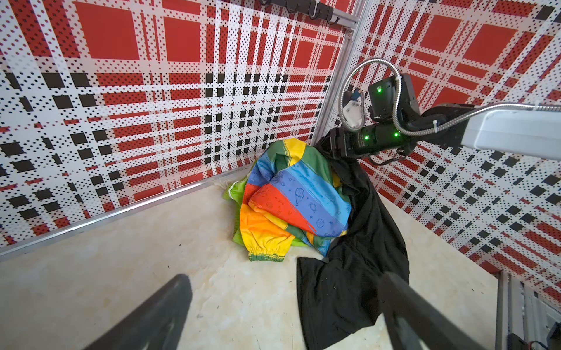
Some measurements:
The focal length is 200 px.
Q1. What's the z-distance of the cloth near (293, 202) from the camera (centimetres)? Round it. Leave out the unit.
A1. 44

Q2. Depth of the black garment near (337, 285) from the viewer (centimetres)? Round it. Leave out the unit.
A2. 42

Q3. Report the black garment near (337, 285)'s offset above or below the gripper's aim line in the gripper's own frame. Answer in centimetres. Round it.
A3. down by 31

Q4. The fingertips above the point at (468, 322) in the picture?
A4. yes

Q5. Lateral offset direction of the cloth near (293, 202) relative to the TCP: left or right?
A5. right

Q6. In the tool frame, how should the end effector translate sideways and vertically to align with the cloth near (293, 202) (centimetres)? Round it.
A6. right by 2, then down by 16

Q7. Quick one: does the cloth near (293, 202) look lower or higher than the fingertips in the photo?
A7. higher

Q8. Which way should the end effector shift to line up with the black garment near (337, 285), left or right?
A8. right

